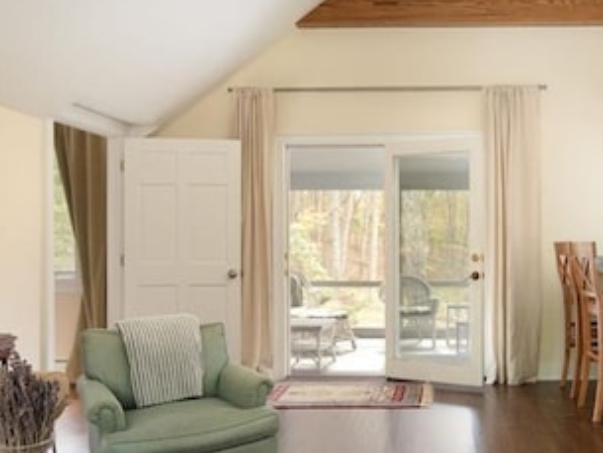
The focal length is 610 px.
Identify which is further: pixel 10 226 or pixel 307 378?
pixel 307 378

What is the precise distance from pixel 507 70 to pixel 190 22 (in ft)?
8.12

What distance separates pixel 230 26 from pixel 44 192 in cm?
169

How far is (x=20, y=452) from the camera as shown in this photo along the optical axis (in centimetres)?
146

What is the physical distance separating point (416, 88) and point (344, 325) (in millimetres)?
2627

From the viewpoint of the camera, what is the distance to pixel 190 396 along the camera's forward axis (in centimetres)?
292

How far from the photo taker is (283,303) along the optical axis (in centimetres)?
522

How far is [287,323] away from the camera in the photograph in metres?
5.24

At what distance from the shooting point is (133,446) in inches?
96.0

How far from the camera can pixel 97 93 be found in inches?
180

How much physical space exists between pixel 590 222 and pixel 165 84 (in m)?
3.50

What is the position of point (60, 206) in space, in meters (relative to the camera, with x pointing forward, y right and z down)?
(6.00, -2.06, -0.16)

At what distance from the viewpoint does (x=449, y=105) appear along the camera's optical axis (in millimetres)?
4996

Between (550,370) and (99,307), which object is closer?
(550,370)

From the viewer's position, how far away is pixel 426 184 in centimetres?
495

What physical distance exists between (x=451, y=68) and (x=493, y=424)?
9.59 feet

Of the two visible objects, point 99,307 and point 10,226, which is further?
point 99,307

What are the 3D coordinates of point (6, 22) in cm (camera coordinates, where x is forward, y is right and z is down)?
(347, -141, -101)

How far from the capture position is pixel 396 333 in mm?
4986

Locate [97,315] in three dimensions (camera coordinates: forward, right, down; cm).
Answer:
(559, -165, 76)

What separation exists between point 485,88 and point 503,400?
8.19ft
